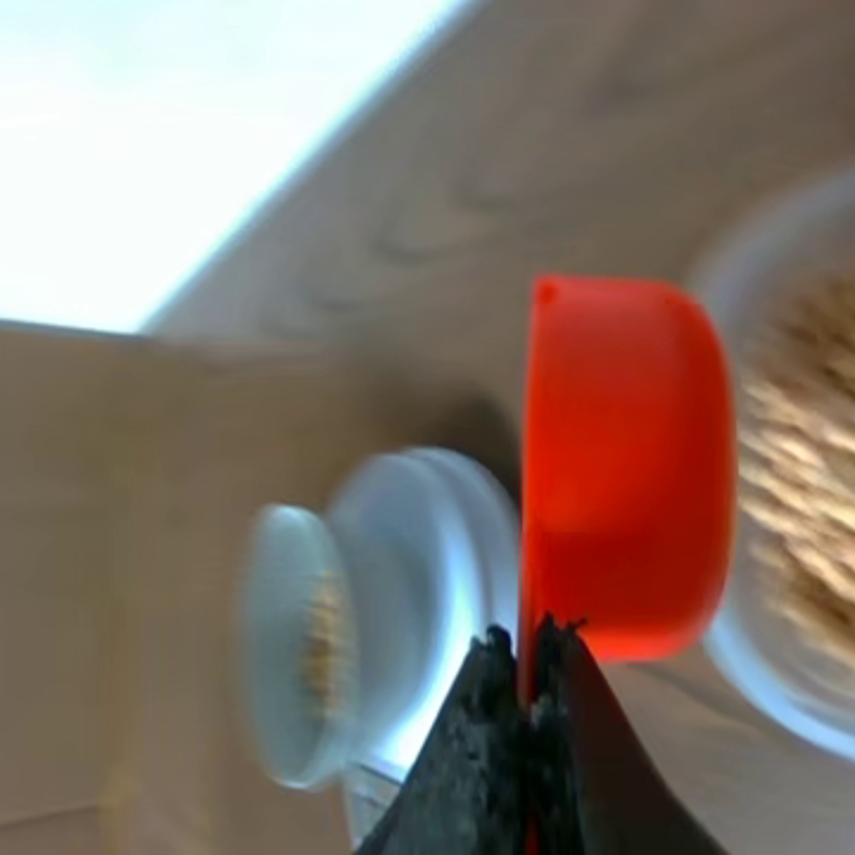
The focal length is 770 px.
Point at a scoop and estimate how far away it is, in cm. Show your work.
Pixel: (625, 404)
Endpoints: (620, 660), (637, 280)
Apparent size = √((637 − 620)² + (660 − 280)²) = 380 px
Real size ≈ 5.6 cm
Depth = focal length × real size / apparent size = 770 × 5.6 / 380 = 11.3 cm
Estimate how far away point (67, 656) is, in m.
0.950
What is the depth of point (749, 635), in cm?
16.9
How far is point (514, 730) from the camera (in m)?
0.075
